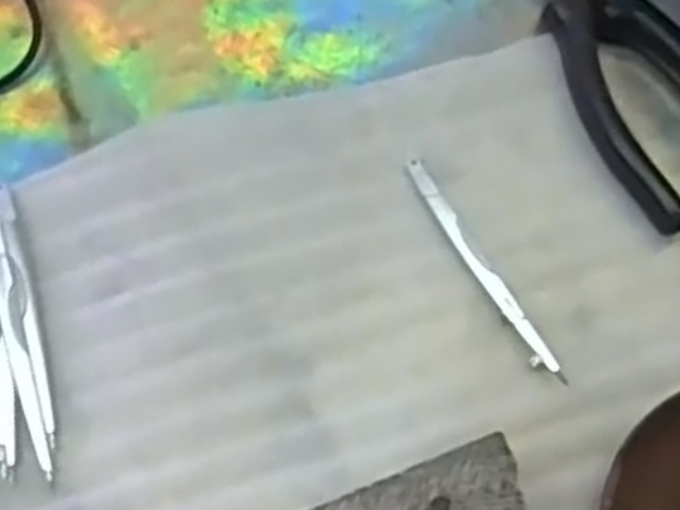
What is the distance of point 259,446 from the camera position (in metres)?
0.352

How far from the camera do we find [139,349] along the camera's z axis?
362 mm

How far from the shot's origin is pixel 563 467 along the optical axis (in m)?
0.345

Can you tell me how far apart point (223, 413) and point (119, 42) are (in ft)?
0.532

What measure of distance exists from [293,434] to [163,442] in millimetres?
48

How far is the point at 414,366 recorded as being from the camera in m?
0.363

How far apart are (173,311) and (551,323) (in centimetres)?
14.5

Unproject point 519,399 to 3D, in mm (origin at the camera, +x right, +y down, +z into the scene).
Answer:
(68, 55, 355)

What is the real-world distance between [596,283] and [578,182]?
44mm

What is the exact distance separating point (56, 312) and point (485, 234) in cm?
16.8

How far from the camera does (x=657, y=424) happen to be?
34.0 cm

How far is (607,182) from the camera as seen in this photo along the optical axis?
0.387 metres

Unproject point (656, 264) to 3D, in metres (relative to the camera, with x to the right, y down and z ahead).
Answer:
(0.124, 0.004, 0.371)

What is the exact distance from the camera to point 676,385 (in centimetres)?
34.4

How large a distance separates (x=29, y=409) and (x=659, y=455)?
23.2cm

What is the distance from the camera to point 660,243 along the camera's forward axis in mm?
377

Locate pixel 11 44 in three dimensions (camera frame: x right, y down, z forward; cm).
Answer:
(-13.3, -8.3, 41.3)

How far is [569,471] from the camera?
1.131ft
